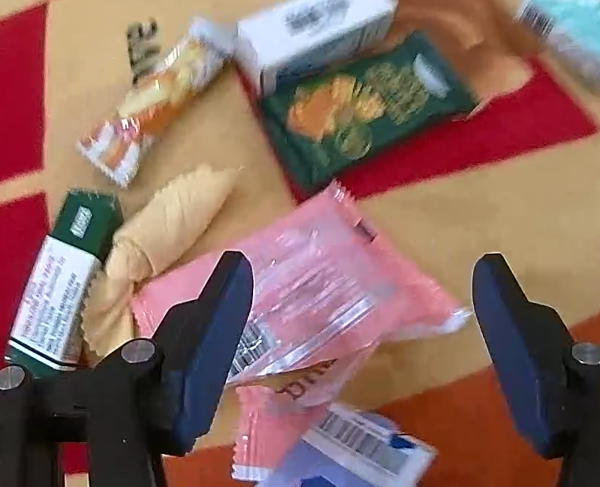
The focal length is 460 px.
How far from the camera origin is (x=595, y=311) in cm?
17.2

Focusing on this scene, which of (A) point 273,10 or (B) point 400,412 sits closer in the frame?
(B) point 400,412

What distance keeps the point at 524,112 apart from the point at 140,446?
0.214 meters

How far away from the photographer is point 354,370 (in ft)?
0.508

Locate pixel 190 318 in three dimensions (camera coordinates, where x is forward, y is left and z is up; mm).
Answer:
(96, 23, -16)

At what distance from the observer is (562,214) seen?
0.609 feet

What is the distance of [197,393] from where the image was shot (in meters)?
0.082

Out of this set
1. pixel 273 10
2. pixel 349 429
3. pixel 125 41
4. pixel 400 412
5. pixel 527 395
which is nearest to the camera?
pixel 527 395

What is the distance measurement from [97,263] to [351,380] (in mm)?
102

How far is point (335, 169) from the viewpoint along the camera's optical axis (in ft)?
0.601

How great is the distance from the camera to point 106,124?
0.186 meters

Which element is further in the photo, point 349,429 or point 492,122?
point 492,122

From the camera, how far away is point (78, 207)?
16.6 cm

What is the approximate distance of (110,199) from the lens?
16.8cm

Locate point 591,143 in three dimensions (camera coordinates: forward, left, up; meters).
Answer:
(0.197, -0.146, 0.045)

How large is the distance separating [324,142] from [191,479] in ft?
0.472

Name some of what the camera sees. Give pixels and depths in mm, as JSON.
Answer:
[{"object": "green-and-white carton", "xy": [64, 286], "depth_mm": 156}, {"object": "pink plastic wrapper", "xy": [316, 286], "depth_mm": 160}, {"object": "yellow wrapper", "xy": [173, 226], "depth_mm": 171}, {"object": "dark green packet", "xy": [369, 106], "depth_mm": 190}, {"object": "checked blanket", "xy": [519, 188], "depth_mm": 190}, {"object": "orange snack wrapper", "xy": [158, 98], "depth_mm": 187}]

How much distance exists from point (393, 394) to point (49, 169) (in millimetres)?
175
